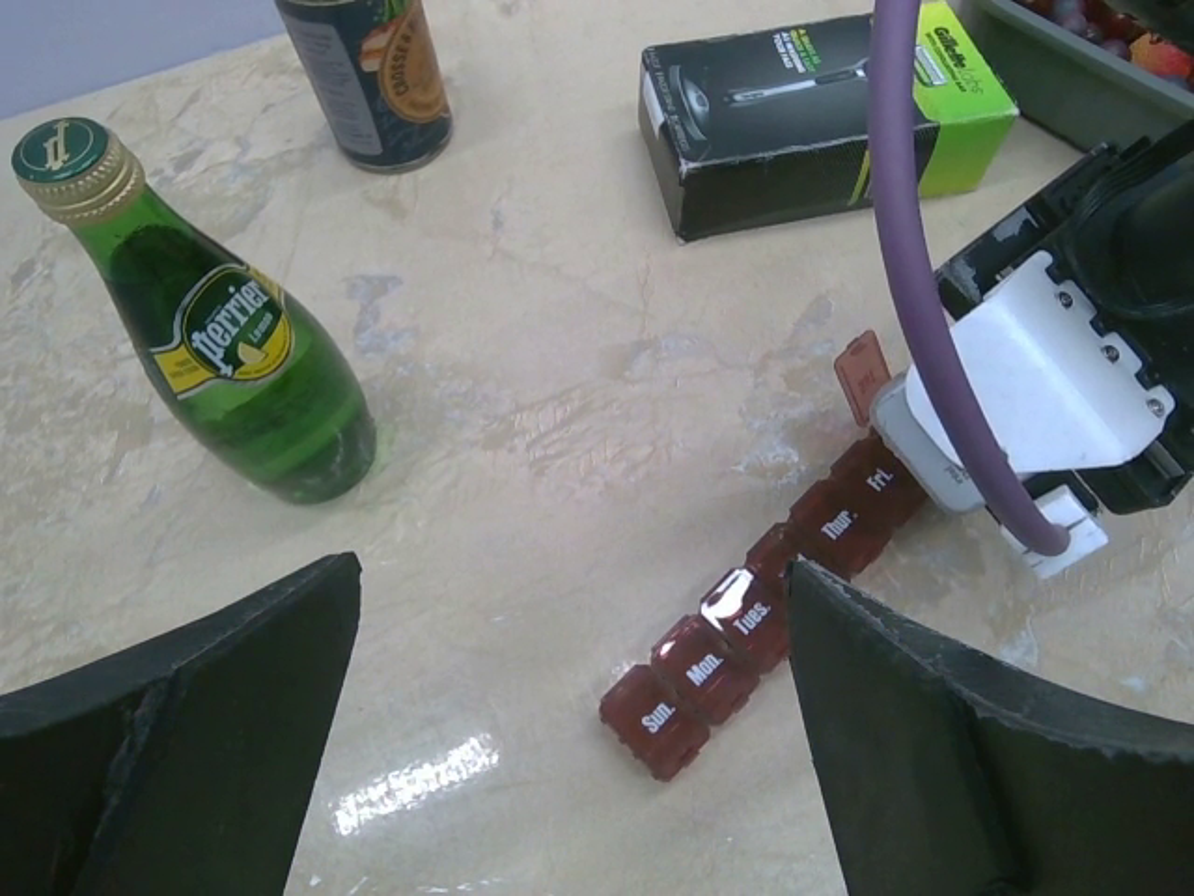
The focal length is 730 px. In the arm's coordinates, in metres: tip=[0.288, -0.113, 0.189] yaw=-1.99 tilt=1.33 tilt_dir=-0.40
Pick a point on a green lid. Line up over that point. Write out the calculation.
Green lid: at (60, 150)
Where the gripper would land: (609, 699)
Error right in the image ≈ -0.140 m
Error up in the image ≈ 0.117 m
Image right, in the arm's axes = (cos(yaw), sin(yaw)) = (cos(-1.99), sin(-1.99)) = (-0.407, -0.913)
Image up, in the arm's axes = (-sin(yaw), cos(yaw)) = (0.913, -0.407)
Move = error right · image right + error up · image up = -0.140 · (-0.407, -0.913) + 0.117 · (0.913, -0.407) = (0.164, 0.080) m
New position = tip + move = (0.288, -0.113) + (0.164, 0.080) = (0.452, -0.033) m
Distance to move = √(0.164² + 0.080²) = 0.182 m
Lined up already (within 0.02 m)? 0.182 ≥ 0.02, so no
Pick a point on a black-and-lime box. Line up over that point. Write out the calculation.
Black-and-lime box: at (752, 120)
Where the gripper would land: (609, 699)
Error right in the image ≈ 0.078 m
Error up in the image ≈ 0.283 m
Image right, in the arm's axes = (cos(yaw), sin(yaw)) = (cos(-1.99), sin(-1.99)) = (-0.407, -0.913)
Image up, in the arm's axes = (-sin(yaw), cos(yaw)) = (0.913, -0.407)
Move = error right · image right + error up · image up = 0.078 · (-0.407, -0.913) + 0.283 · (0.913, -0.407) = (0.227, -0.186) m
New position = tip + move = (0.288, -0.113) + (0.227, -0.186) = (0.515, -0.299) m
Distance to move = √(0.227² + (-0.186)²) = 0.293 m
Lined up already (within 0.02 m)? 0.293 ≥ 0.02, so no
